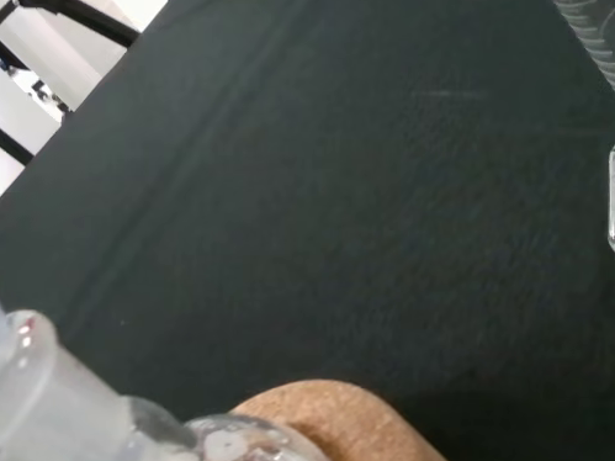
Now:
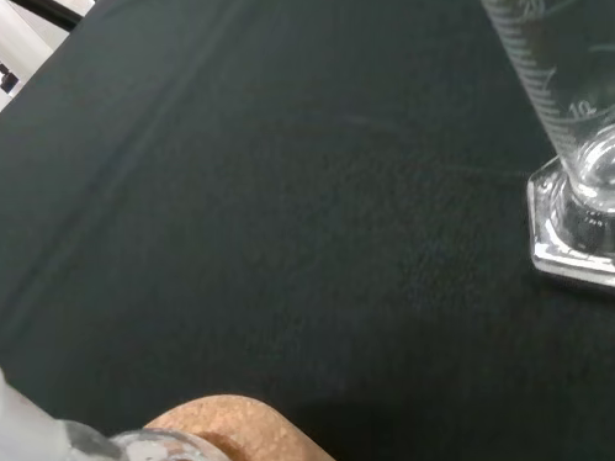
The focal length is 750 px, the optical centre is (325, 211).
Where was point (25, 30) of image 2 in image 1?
[85, 67]
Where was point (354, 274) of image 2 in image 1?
[449, 252]
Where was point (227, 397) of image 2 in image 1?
[315, 382]
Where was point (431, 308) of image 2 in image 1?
[550, 283]
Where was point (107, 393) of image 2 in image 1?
[172, 396]
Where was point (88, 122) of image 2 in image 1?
[147, 127]
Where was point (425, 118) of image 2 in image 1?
[521, 83]
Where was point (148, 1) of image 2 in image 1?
[206, 9]
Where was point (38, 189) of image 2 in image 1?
[97, 194]
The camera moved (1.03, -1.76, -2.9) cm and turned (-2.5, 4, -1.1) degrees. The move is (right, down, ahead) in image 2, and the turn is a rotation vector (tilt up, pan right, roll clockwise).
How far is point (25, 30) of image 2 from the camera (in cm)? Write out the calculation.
In image 1: (85, 67)
Lens distortion: small
Corrected for the turn = (85, 67) rotated by (2.5, -4, 1.1) degrees = (26, 23)
Parallax in y = 23 − 30 = -7 px, too small to triangulate
Depth by eye ≈ 264.5 cm
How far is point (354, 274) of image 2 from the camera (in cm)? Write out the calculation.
In image 1: (449, 252)
Lens distortion: small
Corrected for the turn = (449, 252) rotated by (2.5, -4, 1.1) degrees = (395, 221)
Parallax in y = 221 − 274 = -53 px
Pixels from centre = 221 − 211 = 10 px
Depth = (focal length × move down − pixels from centre × move ahead) ÷ parallax = (750 × (-1.76) − 10 × (-2.9)) ÷ (-53) = (-1320 − (-29)) ÷ (-53) = -1291 ÷ (-53) = 24.4 cm
